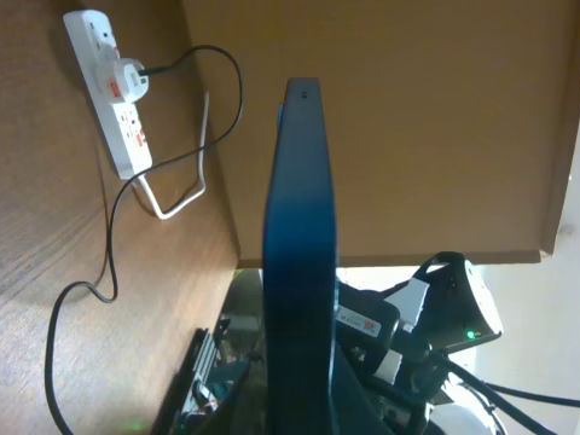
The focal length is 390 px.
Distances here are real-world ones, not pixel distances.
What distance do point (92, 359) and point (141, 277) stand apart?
0.144m

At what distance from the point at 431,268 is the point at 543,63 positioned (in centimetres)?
68.4

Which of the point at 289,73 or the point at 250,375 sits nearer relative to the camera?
the point at 250,375

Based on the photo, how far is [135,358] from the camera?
0.546 m

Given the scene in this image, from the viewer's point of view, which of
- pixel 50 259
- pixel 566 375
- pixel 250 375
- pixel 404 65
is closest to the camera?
pixel 250 375

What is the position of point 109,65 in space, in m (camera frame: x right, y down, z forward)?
(-0.214, -0.180, 0.473)

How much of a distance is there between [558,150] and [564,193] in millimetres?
110

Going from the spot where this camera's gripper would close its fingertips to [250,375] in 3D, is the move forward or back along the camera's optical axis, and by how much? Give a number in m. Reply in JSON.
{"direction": "back", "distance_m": 0.023}

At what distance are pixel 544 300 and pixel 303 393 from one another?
3.478 metres

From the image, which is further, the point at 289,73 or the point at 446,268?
the point at 289,73

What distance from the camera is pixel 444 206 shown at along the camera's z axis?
3.070 ft

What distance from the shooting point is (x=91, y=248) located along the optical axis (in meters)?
0.473

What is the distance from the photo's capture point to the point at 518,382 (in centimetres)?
325.7

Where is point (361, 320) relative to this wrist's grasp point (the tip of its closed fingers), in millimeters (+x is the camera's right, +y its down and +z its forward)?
(33, 18, 101)

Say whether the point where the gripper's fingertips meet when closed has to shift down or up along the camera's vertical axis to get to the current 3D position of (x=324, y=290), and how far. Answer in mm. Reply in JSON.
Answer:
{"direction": "up", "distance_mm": 23}

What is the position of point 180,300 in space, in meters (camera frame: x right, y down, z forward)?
(-0.192, 0.146, 0.699)

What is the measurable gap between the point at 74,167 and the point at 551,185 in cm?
94.0

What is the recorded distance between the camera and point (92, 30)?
0.470 m

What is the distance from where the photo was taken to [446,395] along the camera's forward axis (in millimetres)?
351

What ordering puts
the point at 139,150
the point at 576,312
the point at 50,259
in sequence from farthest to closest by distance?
1. the point at 576,312
2. the point at 139,150
3. the point at 50,259

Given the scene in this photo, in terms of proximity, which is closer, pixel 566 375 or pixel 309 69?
pixel 309 69

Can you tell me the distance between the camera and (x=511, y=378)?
3.256 metres

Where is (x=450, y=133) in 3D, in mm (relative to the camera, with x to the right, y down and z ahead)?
(352, -185, 845)

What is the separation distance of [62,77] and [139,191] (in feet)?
0.617

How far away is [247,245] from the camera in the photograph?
3.538ft

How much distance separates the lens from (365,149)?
891 mm

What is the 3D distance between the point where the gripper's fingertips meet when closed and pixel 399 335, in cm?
12.2
